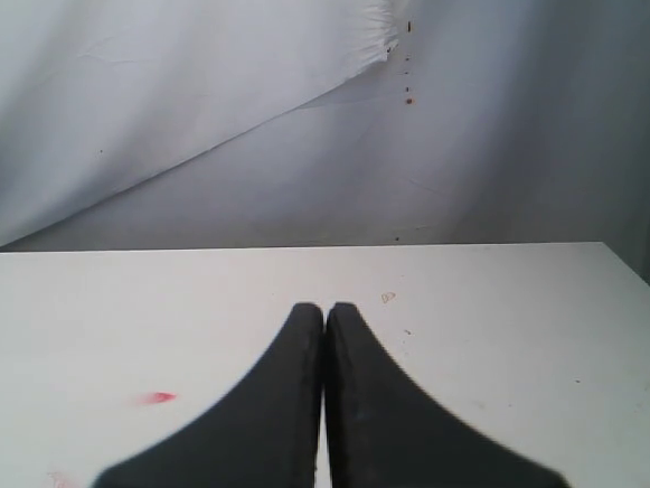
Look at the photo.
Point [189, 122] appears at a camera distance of 80 cm.
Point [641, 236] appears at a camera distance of 91 cm.
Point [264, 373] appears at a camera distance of 9 cm.
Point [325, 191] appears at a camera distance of 87 cm.
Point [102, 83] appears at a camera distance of 76 cm.
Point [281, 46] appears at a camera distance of 76 cm.
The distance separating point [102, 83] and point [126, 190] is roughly 16 cm.
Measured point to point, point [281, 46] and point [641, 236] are 64 cm apart.
